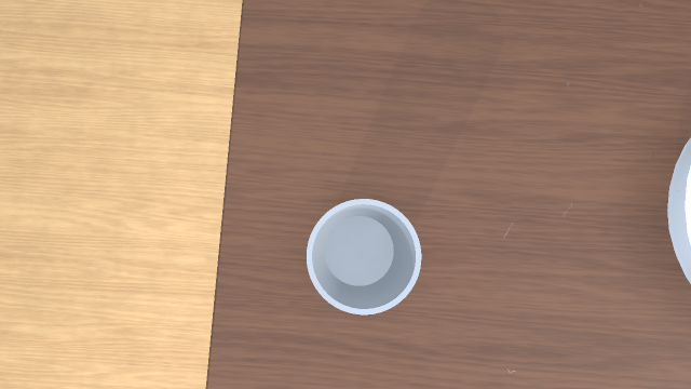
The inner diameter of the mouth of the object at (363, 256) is 57 mm.
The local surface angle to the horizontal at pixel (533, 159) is 0 degrees.
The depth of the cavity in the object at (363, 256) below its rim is 83 mm.
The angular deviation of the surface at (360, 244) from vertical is 90 degrees.
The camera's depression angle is 85 degrees.
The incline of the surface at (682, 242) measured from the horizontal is 77 degrees.
